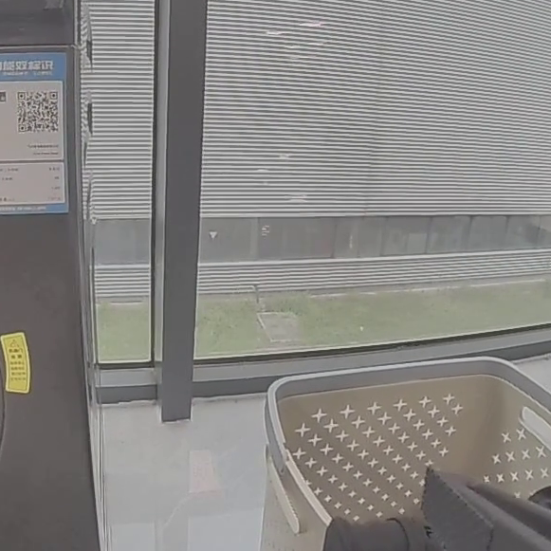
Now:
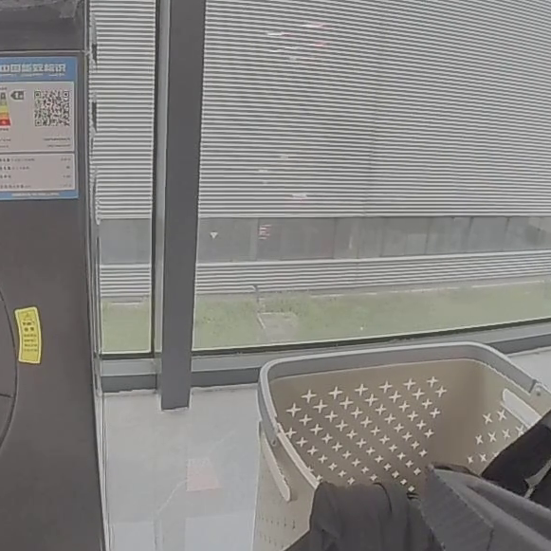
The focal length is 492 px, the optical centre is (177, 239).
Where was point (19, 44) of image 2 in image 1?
[2, 39]
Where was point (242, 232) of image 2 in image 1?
[242, 232]
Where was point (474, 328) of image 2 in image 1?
[483, 333]
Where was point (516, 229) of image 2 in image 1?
[522, 232]
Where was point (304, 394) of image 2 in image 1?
[314, 414]
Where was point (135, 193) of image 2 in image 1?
[133, 193]
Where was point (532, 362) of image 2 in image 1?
[544, 371]
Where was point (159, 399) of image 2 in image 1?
[160, 412]
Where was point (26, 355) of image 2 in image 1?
[13, 383]
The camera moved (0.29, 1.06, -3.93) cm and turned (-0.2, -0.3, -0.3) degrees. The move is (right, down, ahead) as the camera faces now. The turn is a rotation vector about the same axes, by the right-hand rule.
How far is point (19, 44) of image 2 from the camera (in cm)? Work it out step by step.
Same point in image 1: (2, 39)
Lens distortion: too large to triangulate
Depth by eye ≈ 34.6 cm
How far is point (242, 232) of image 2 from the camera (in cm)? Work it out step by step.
Same point in image 1: (242, 232)
Lens distortion: small
With the camera's turn undone = (242, 232) rotated by (0.2, 0.3, 0.3) degrees = (245, 231)
Disparity in x = 245 − 242 = 3 px, too small to triangulate
Depth by eye ≈ 115.5 cm
